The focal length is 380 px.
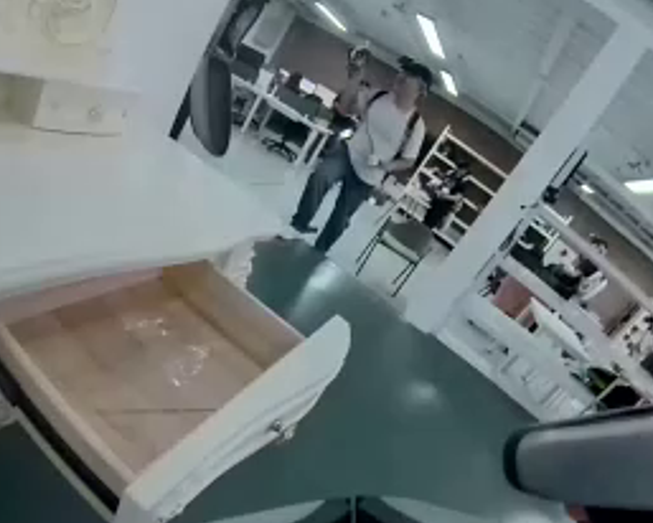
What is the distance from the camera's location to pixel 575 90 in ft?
6.475

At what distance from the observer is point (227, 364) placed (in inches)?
20.28

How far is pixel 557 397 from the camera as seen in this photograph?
9.173 feet

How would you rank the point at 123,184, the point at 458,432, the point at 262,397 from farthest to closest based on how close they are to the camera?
the point at 458,432 > the point at 123,184 > the point at 262,397

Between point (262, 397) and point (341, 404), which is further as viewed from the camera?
point (341, 404)

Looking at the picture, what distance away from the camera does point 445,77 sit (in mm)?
5022

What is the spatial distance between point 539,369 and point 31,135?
129.34 inches

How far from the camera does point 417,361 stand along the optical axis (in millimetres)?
2382

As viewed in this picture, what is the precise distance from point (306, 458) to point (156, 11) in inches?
52.77

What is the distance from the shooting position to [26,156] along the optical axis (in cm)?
42.5

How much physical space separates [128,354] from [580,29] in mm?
3717

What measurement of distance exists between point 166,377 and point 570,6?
348.7 centimetres

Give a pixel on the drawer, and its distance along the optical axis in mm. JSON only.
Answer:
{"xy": [156, 359], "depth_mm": 456}

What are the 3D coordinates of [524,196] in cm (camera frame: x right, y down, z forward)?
(119.2, -42.0, 216.2)

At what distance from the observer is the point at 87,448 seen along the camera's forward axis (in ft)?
0.839

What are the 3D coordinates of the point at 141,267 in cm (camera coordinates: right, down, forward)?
(-20.4, 0.4, 40.6)

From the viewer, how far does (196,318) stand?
56.2cm

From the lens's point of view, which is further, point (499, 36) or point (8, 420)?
point (499, 36)
